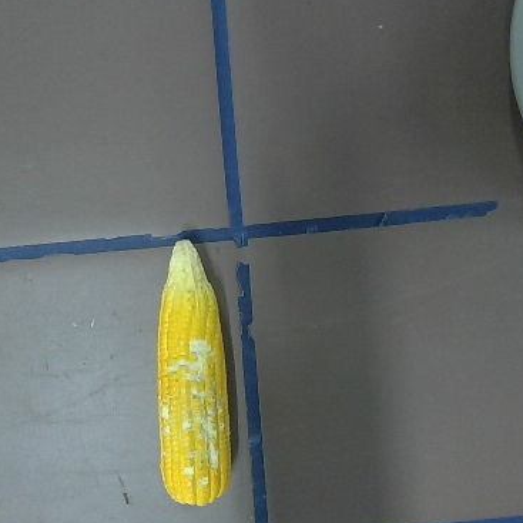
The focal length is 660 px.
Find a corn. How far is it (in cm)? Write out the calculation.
Position in the image: (194, 421)
Opposite edges: (185, 241), (198, 504)
Size in pixels = sqrt((198 - 185)**2 + (504 - 241)**2) = 263 px
Physical size ~ 17.9 cm
Depth = focal length * physical size / size in pixels = 660 * 17.9 / 263 = 44.9 cm
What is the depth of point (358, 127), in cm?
45.6
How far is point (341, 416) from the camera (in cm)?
48.8
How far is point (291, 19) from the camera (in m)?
0.447
